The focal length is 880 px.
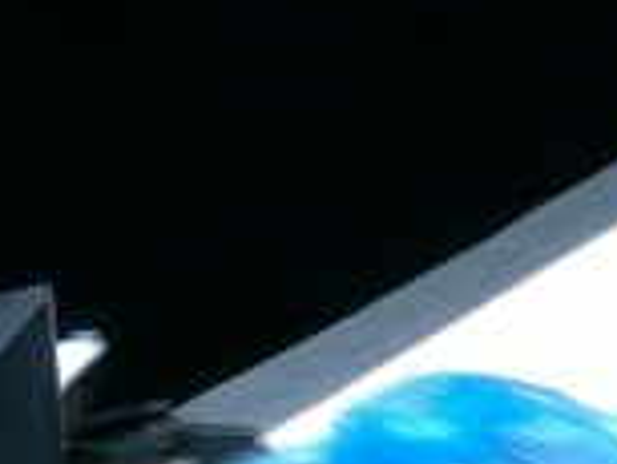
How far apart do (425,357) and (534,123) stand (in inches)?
37.09

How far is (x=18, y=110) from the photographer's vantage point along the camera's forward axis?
3.623 feet

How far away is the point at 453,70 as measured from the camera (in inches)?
53.33

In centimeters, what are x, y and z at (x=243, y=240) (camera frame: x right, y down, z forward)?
(-9.7, 1.4, 131.0)

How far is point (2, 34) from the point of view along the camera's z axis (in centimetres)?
106.4

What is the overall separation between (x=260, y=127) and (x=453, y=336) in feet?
2.33

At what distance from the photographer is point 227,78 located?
1.21 m

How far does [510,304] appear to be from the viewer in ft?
2.00

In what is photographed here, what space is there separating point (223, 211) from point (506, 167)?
0.49 metres

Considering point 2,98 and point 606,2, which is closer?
point 2,98

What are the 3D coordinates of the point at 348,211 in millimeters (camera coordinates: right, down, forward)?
(62, -29, 1368)

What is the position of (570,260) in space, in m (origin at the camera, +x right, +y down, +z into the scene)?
(0.187, 0.021, 0.630)

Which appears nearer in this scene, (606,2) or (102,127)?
(102,127)

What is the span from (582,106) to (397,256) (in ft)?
1.31

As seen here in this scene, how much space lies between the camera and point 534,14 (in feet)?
4.53

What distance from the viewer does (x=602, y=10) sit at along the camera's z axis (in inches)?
56.26

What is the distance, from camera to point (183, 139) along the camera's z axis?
3.980 ft

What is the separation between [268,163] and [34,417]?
119.9 cm

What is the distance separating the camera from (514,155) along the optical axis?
146.1 cm

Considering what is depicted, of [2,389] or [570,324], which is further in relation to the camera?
[570,324]

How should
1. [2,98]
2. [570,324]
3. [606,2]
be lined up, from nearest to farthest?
1. [570,324]
2. [2,98]
3. [606,2]

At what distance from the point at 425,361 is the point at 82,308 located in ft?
2.51

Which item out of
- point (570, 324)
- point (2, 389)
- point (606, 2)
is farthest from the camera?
point (606, 2)
